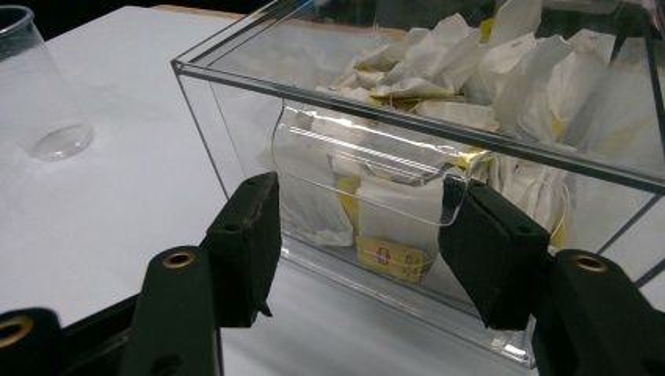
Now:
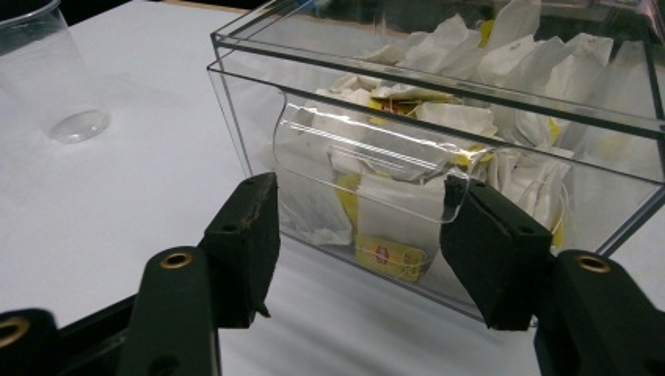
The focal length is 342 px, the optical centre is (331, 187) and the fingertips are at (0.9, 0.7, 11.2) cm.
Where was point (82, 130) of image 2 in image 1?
[65, 147]
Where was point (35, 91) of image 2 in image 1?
[12, 109]
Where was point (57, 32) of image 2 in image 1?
[33, 47]
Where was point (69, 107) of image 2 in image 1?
[50, 123]
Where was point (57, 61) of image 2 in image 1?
[34, 77]
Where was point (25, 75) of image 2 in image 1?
[2, 94]
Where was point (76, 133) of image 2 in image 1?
[58, 150]
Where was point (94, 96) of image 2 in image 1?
[77, 110]
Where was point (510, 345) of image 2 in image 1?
out of view
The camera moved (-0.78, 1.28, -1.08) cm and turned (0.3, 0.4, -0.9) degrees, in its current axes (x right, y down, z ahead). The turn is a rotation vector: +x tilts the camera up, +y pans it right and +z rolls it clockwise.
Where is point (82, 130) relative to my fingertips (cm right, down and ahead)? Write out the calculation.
Match in image 1: (65, 147)
Lens distortion: small
Corrected for the turn = (65, 147) rotated by (-0.3, -0.4, 0.9) degrees = (62, 144)
Disparity in x = 62 - 82 = -20 px
Pixels from centre = 62 - 331 = -269 px
Depth = (focal length * move right - pixels from centre * move ahead) / disparity = (342 * (-0.78) - (-269) * (-1.08)) / (-20) = (-266.76 - 290.52) / (-20) = -557.28 / (-20) = 27.9 cm
Right of the camera ≈ -20.6 cm
Down from the camera ≈ -4.7 cm
From the fingertips = (right, down, depth) - fingertips = (-20.6, -4.7, 27.9) - (0.9, 0.7, 11.2) = (-21.5, -5.4, 16.7) cm
Between the fingers? no
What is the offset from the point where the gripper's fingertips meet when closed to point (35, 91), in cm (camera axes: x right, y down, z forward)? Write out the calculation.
Match in image 1: (12, 109)
Lens distortion: small
Corrected for the turn = (12, 109) rotated by (-0.3, -0.4, 0.9) degrees = (9, 105)
Disparity in x = 9 - 35 = -26 px
Pixels from centre = 9 - 331 = -322 px
Depth = (focal length * move right - pixels from centre * move ahead) / disparity = (342 * (-0.78) - (-322) * (-1.08)) / (-26) = (-266.76 - 347.76) / (-26) = -614.52 / (-26) = 23.6 cm
Right of the camera ≈ -20.7 cm
Down from the camera ≈ -6.7 cm
From the fingertips = (right, down, depth) - fingertips = (-20.7, -6.7, 23.6) - (0.9, 0.7, 11.2) = (-21.6, -7.4, 12.4) cm
Between the fingers? no
